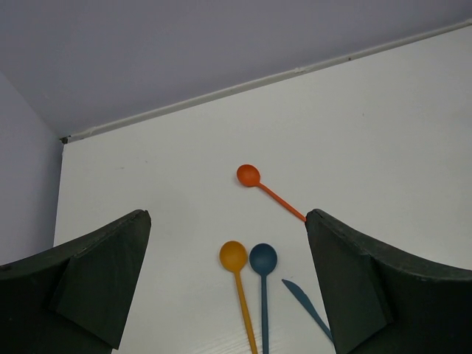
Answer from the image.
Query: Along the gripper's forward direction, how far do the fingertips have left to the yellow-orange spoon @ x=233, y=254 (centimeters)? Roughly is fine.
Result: around 11 centimeters
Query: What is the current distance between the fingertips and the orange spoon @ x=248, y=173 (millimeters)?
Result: around 378 millimeters
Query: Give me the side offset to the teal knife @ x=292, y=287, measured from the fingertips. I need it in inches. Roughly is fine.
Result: 3 inches right
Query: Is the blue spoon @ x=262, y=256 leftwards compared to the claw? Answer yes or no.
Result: no
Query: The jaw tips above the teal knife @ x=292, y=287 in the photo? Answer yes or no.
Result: yes
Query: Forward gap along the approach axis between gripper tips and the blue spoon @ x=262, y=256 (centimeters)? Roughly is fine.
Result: around 10 centimeters
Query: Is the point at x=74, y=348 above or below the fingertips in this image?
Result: below
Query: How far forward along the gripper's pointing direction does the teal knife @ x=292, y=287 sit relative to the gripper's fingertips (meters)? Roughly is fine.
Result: around 0.06 meters
